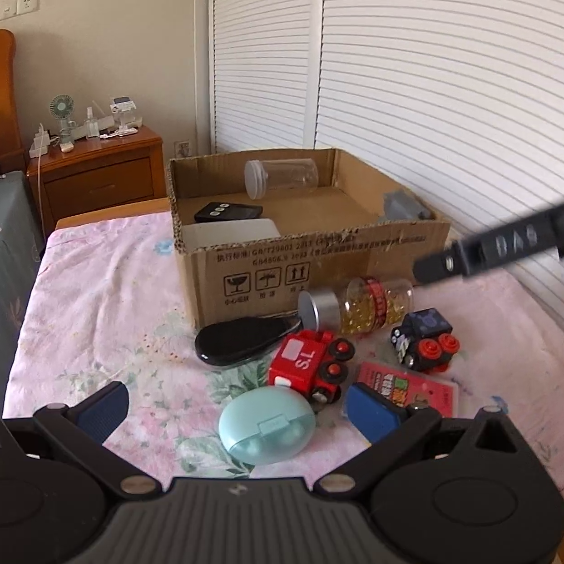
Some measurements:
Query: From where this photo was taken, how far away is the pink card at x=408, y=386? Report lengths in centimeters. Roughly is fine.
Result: roughly 22 centimeters
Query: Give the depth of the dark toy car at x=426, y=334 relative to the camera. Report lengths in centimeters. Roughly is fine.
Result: roughly 23 centimeters
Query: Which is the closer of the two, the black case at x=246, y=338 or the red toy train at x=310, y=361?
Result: the red toy train
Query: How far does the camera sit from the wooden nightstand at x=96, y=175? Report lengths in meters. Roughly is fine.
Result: roughly 1.00 meters
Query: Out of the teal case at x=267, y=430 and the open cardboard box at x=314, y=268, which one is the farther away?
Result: the open cardboard box
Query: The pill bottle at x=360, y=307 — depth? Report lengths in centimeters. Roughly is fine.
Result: roughly 24 centimeters
